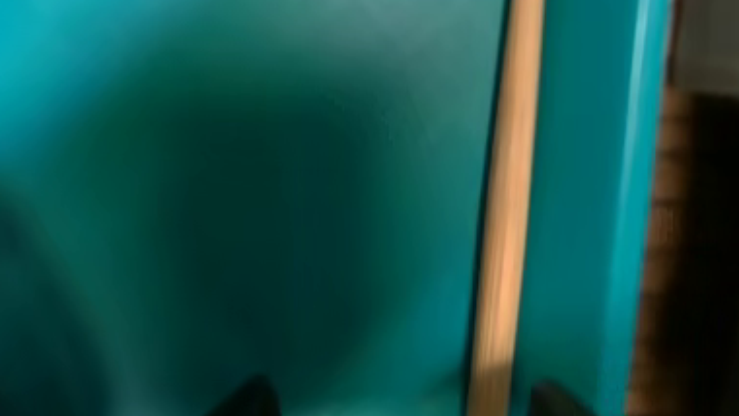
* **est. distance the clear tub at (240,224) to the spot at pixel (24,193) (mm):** not in frame
* **the spot at pixel (545,224) depth from viewpoint (mm):** 99
